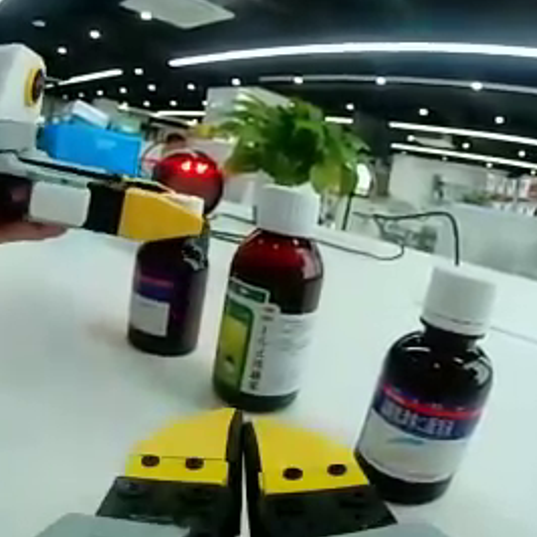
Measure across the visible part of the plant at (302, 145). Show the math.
Physical size ~ 32.7 cm
Endpoints: (221, 125), (358, 159)
Size in pixels = sqrt((358 - 221)**2 + (159 - 125)**2) = 141 px
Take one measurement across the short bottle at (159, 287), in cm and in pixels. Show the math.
Physical size ~ 4.5 cm
Endpoints: (134, 285), (204, 293)
Size in pixels = sqrt((204 - 134)**2 + (293 - 285)**2) = 70 px
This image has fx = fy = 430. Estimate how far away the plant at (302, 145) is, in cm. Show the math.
Distance from the camera = focal length * physical size / size in pixels = 430 * 32.7 / 141 = 99.7 cm
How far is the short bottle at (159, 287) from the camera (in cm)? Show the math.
Distance from the camera = focal length * physical size / size in pixels = 430 * 4.5 / 70 = 27.6 cm
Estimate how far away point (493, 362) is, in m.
0.315
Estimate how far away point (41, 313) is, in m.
0.274
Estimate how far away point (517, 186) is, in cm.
443.1
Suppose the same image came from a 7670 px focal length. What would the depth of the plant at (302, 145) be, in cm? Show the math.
Distance from the camera = focal length * physical size / size in pixels = 7670 * 32.7 / 141 = 1778.8 cm
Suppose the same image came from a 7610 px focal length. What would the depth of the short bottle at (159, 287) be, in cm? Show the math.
Distance from the camera = focal length * physical size / size in pixels = 7610 * 4.5 / 70 = 489.2 cm
